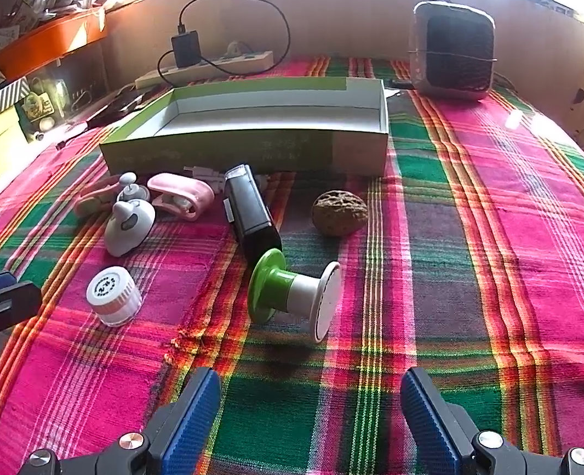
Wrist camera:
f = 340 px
Q: Tell me the depth offset from the spot at 69,193 to the spot at 299,15. Use a full sentence.
A: The difference in camera distance, the spot at 299,15 minus the spot at 69,193, is 11 inches.
Q: Tell me the depth offset from the spot at 191,149 to the spot at 307,45. Use a full sentence.
A: The difference in camera distance, the spot at 307,45 minus the spot at 191,149, is 13 inches.
Q: Tell me the depth offset from the spot at 435,431 to the spot at 508,65. Use a full sentence.
A: The difference in camera distance, the spot at 508,65 minus the spot at 435,431, is 18 inches.
